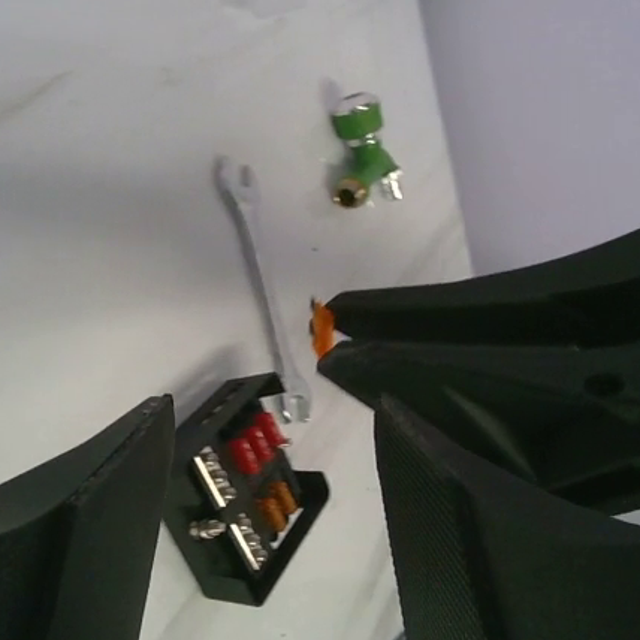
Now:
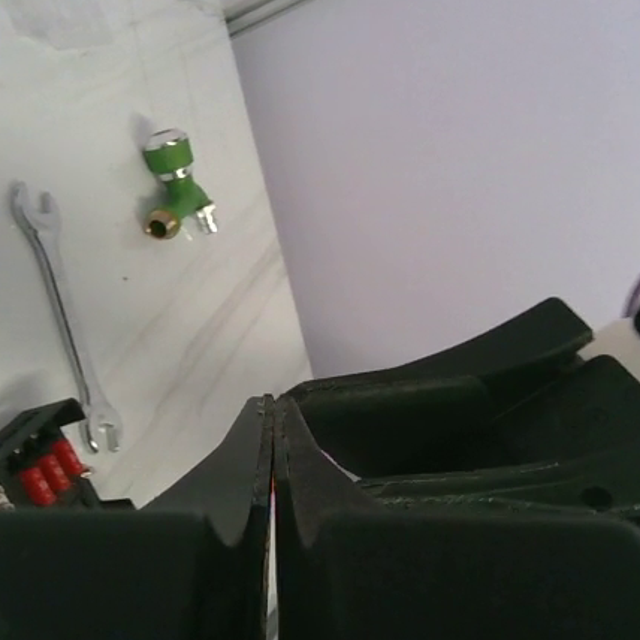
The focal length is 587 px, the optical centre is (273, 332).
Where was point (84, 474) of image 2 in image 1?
[281, 445]
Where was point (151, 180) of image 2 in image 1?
[339, 146]
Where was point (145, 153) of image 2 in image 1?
[334, 118]
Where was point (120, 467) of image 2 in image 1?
[309, 437]
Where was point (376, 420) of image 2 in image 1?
moved
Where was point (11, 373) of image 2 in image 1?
[216, 343]
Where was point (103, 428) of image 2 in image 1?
[295, 399]
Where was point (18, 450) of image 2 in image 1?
[227, 421]
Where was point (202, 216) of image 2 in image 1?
[387, 182]
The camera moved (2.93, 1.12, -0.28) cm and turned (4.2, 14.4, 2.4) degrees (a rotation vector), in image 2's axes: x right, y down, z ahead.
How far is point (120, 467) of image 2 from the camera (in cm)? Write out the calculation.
In image 1: (309, 437)
Lens distortion: small
With the camera's turn undone = (309, 437) rotated by (-4.2, -14.4, -2.4) degrees = (165, 486)
Shift in x = 165 − 120 = 45 px
Pixels from centre = 165 − 273 = -108 px
Depth = (focal length × move right − pixels from centre × move ahead) ÷ shift = (587 × 2.93 − (-108) × (-0.28)) ÷ 45 = (1719.91 − 30.24) ÷ 45 = 1689.67 ÷ 45 = 37.5 cm
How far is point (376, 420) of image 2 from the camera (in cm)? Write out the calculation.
In image 1: it moved, so can't triangulate
Estimated depth ≈ 19.5 cm
